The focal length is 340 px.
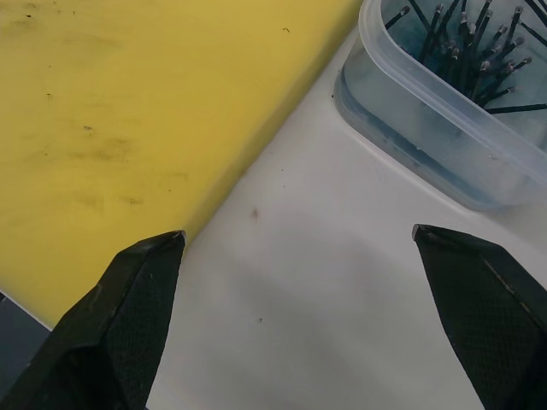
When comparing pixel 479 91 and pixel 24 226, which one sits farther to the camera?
pixel 479 91

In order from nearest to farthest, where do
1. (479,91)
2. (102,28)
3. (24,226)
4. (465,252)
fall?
1. (465,252)
2. (24,226)
3. (102,28)
4. (479,91)

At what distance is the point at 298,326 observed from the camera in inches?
6.06

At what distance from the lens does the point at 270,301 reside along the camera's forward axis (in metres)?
0.155

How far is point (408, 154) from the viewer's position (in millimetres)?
184

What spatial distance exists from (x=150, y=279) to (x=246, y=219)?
86 mm

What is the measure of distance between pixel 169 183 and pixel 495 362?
5.11 inches

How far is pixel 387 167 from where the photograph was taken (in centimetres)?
18.3

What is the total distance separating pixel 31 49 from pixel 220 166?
103mm

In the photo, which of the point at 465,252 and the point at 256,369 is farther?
the point at 256,369

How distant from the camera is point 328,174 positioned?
175 millimetres

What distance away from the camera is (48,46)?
6.05 inches

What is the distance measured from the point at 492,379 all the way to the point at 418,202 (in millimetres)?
125

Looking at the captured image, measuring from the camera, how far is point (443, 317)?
8.6 centimetres

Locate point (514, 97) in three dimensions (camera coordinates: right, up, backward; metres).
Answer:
(0.144, 0.063, -0.197)

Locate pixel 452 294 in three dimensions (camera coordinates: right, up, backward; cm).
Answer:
(4.4, -2.3, -8.2)

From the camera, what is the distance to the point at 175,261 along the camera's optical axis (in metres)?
0.096

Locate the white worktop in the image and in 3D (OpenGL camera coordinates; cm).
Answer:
[325, 257], at (2.5, -2.7, -16.4)
